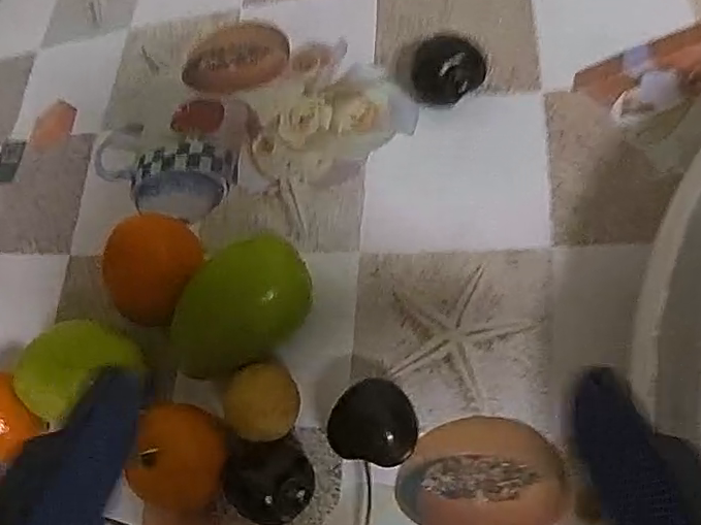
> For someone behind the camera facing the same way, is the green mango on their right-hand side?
no
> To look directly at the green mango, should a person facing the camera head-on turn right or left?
right
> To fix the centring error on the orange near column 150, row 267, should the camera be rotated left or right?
left
